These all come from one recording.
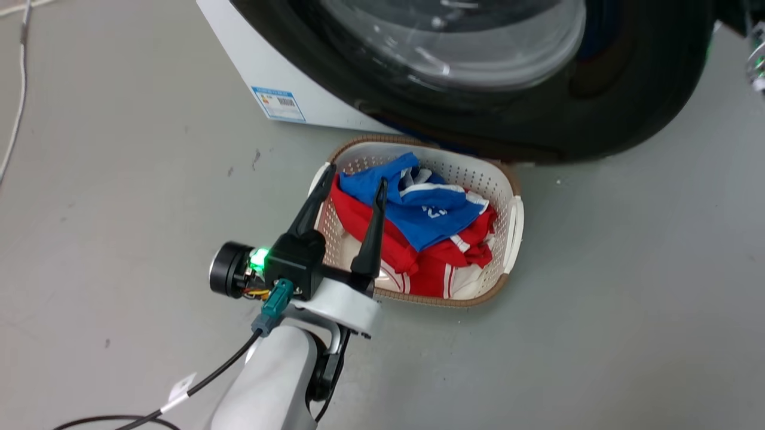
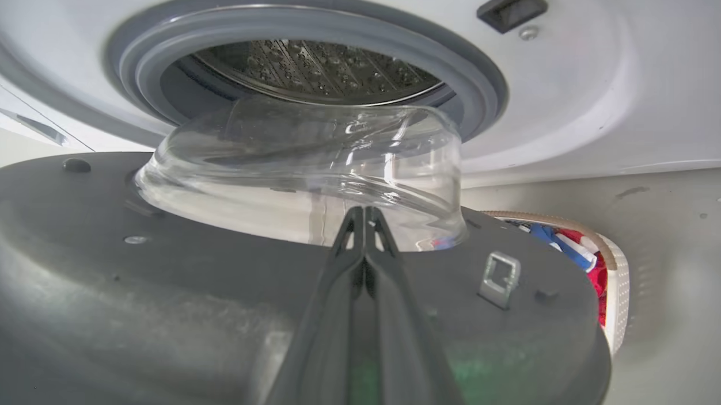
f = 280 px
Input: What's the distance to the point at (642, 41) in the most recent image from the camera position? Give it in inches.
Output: 4.7
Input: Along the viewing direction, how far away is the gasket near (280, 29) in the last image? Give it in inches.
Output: 5.7
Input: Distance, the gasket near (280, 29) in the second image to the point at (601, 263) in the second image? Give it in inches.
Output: 18.6
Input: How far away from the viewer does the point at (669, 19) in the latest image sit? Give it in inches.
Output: 4.0
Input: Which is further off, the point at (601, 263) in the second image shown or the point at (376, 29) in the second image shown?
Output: point at (601, 263) in the second image shown
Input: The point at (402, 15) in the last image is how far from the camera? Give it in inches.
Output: 5.4
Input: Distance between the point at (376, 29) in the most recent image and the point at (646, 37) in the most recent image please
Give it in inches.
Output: 4.7
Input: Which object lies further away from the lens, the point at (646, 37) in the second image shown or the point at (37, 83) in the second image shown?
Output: point at (37, 83) in the second image shown
